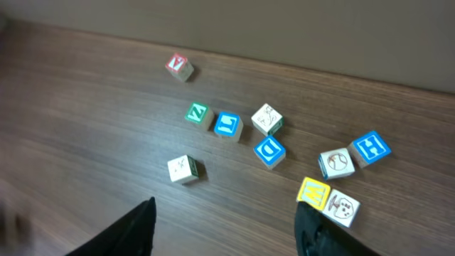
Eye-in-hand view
**Question:** Would choosing the pale bird-marked cube located at column 266, row 118 be an error if the request was for whichever of the pale bird-marked cube located at column 266, row 118 and the red-bordered cube located at column 180, row 68 is further right in the image?
A: no
B: yes
**Answer:** A: no

**Question:** Which horizontal direction in the camera image points from the pale bird-marked cube located at column 266, row 118 toward the red-bordered cube located at column 180, row 68: right or left?
A: right
B: left
**Answer:** B: left

**Question:** Would pulling the yellow cube located at column 315, row 190 to the left bring it closer to the centre of the photo?
A: no
B: yes
**Answer:** B: yes

**Question:** With y growing downward, would a filter keeping objects whose y is greater than the y of the yellow cube located at column 315, row 190 keep the pale bird-marked cube located at column 266, row 118?
A: yes
B: no
**Answer:** B: no

**Question:** Which of the red-bordered cube located at column 180, row 68 or the yellow cube located at column 315, row 190 survives longer if the picture is cropped downward from its top?
A: the yellow cube
B: the red-bordered cube
**Answer:** A: the yellow cube

